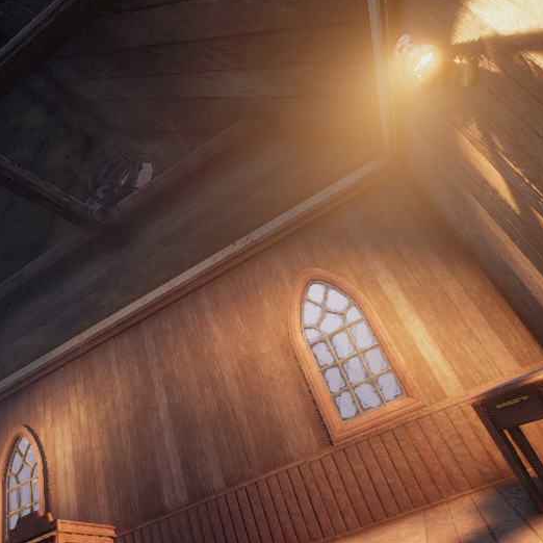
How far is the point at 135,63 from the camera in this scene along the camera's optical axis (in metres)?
5.41

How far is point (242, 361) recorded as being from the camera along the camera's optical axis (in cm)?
484

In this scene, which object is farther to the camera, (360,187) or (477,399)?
(360,187)

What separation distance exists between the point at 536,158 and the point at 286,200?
363 centimetres

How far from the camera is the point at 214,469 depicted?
4475 mm

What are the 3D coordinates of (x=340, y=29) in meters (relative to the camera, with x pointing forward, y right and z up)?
(3.70, 0.75, 2.63)

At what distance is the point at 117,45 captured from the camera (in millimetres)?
5142

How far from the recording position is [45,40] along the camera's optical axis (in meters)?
3.57

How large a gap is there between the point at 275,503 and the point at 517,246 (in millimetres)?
3888

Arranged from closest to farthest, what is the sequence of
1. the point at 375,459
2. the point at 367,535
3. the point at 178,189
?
the point at 367,535
the point at 375,459
the point at 178,189

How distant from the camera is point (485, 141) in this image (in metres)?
2.69

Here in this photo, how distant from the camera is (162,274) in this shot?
6.01m

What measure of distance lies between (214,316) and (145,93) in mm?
4301

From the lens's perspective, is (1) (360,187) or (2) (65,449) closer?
(1) (360,187)

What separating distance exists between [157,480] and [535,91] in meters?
5.84

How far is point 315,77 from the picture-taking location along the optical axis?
174 inches

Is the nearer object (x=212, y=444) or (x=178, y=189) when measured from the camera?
(x=212, y=444)

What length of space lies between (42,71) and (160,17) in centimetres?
392

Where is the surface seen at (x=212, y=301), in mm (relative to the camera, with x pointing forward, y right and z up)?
(5374, -962, -488)

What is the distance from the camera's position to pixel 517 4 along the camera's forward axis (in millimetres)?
1802

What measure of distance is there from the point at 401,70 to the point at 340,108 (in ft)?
4.84

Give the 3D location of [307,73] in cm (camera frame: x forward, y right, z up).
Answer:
(441, 46, 258)

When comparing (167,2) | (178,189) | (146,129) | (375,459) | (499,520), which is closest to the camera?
(499,520)
